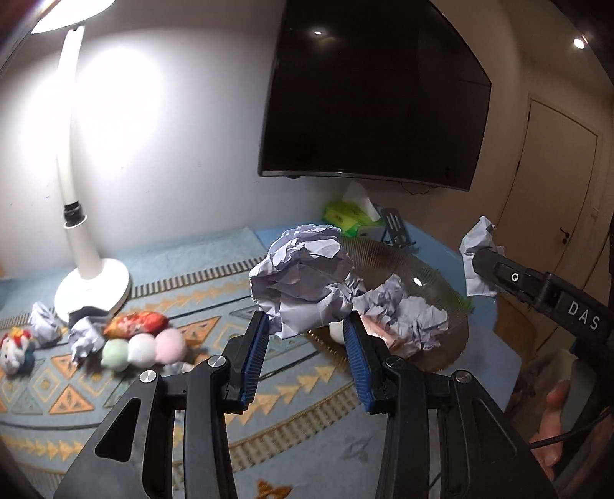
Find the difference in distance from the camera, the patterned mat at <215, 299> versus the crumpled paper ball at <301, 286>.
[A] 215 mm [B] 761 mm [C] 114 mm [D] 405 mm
[A]
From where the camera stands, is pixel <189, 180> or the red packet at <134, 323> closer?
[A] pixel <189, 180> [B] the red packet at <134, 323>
[B]
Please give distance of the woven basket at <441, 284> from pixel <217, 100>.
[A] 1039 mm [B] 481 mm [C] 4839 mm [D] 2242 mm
[B]
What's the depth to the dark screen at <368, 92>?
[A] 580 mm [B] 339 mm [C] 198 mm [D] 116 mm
[B]
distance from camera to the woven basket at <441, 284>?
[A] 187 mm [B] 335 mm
[B]
